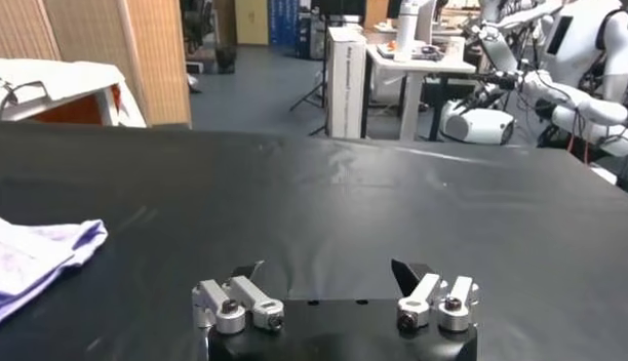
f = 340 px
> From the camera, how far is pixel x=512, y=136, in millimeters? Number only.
2787
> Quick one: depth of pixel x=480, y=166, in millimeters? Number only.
505
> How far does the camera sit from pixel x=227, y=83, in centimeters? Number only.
428.3
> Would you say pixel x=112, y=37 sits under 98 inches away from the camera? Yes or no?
yes
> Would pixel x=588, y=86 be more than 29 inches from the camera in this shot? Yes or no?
yes
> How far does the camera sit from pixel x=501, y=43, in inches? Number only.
91.5
